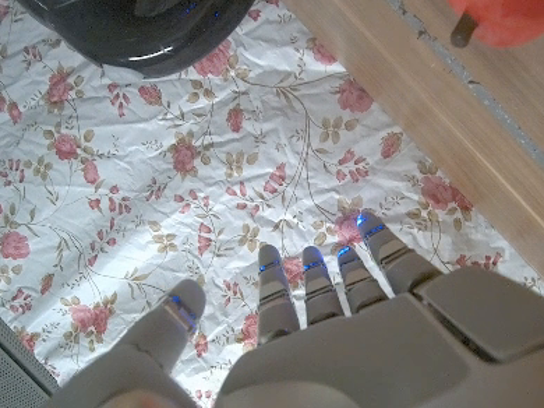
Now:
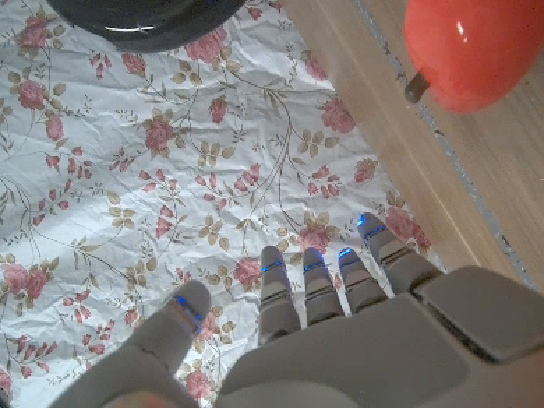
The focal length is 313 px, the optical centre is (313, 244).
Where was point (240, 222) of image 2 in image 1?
[276, 224]
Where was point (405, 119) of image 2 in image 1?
[430, 78]
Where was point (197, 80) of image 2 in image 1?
[210, 95]
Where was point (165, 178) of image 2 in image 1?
[198, 196]
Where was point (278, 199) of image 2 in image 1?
[308, 193]
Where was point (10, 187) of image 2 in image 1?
[63, 236]
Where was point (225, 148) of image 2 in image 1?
[249, 155]
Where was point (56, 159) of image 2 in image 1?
[97, 202]
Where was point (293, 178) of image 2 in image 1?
[320, 169]
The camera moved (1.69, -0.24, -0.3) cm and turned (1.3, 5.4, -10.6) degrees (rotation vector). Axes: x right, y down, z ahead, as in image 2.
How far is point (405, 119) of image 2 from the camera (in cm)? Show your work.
Match in image 1: (430, 78)
Lens distortion: small, but non-square pixels can throw off triangulation
Depth by eye ≈ 33.5 cm
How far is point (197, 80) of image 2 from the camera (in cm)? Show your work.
Match in image 1: (210, 95)
Lens distortion: small, but non-square pixels can throw off triangulation
Depth by eye ≈ 55.6 cm
